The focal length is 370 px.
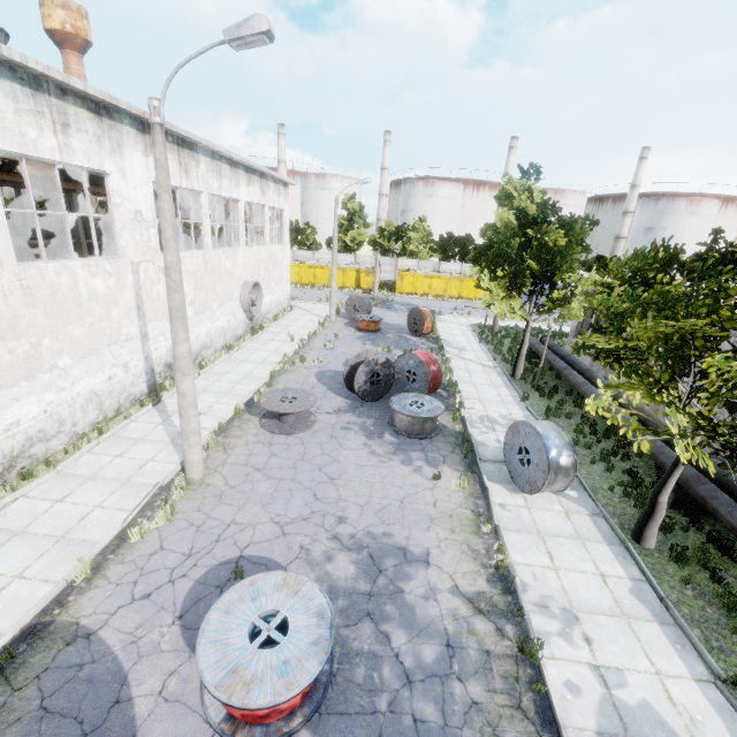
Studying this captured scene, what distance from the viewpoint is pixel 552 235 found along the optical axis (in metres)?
14.6

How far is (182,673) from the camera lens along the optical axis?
19.4ft

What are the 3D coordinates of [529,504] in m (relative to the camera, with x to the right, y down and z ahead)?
(4.49, 3.82, 10.30)

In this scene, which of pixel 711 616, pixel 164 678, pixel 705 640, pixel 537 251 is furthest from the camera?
pixel 537 251

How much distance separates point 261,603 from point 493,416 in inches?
461

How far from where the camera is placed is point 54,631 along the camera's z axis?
250 inches

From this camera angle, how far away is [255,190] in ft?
74.7

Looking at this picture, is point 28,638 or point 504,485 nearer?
point 28,638

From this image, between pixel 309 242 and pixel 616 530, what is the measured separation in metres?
58.5

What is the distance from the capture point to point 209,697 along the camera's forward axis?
18.4ft

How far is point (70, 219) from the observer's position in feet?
101

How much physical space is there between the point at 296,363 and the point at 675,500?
15978 millimetres

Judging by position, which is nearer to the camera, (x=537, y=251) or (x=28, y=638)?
(x=28, y=638)

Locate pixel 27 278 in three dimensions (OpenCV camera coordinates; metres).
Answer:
(-8.82, -2.33, 9.52)

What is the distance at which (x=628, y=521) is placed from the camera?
998 cm

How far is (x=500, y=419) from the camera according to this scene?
1511cm

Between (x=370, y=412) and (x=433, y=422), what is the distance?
2.69 m

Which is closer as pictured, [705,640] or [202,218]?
[705,640]

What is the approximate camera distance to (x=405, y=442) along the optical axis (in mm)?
12914

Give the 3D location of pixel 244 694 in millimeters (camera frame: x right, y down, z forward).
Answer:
(-1663, 4385, 4949)

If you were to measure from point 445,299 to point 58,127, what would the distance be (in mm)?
36795

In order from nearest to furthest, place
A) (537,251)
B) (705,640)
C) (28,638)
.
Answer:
(28,638) → (705,640) → (537,251)

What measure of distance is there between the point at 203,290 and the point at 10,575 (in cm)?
1336
